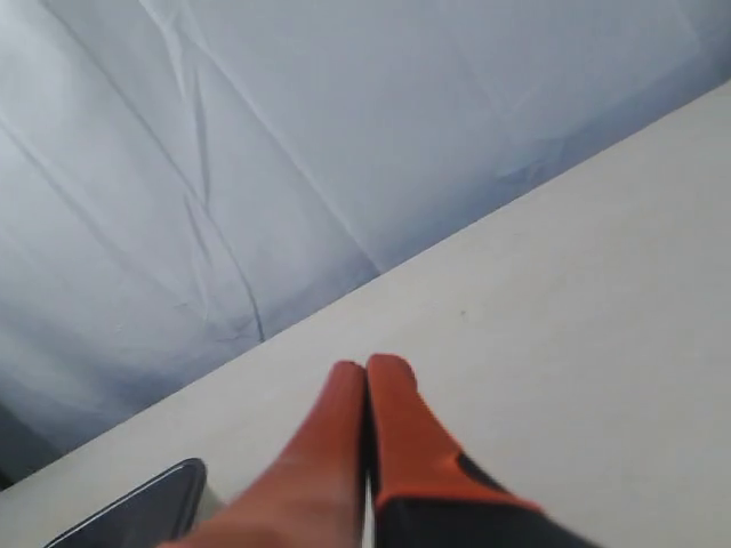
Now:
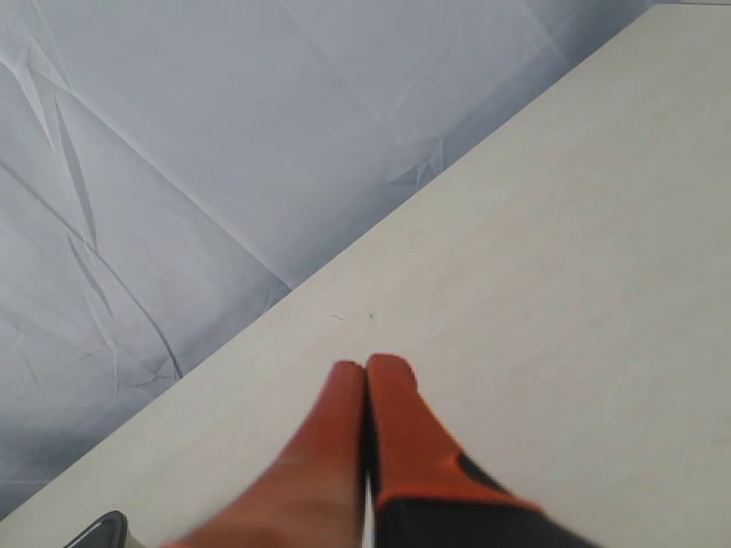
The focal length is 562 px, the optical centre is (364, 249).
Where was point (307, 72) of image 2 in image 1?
[434, 58]
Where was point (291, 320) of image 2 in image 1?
[379, 303]
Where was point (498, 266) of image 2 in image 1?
[612, 283]
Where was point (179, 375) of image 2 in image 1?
[261, 337]
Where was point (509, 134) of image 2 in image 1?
[639, 146]
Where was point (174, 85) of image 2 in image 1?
[302, 57]
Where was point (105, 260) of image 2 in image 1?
[212, 218]
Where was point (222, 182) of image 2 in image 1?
[331, 158]
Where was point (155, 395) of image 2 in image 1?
[237, 353]
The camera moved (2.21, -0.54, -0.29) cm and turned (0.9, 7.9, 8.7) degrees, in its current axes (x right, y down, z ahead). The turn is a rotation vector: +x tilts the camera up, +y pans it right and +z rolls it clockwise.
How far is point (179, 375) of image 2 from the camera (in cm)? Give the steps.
Match in image 1: (261, 337)
Lens distortion: small
Corrected for the turn = (261, 337) rotated by (-0.9, -7.9, -8.7) degrees = (194, 370)
Shift in x = 194 - 179 = 15 px
Pixels from centre = 194 - 364 = -170 px
Depth = (focal length · move right - pixels from centre · move ahead) / shift = (562 · 2.21 - (-170) · (-0.29)) / 15 = (1242.02 - 49.3) / 15 = 1192.72 / 15 = 79.5 cm
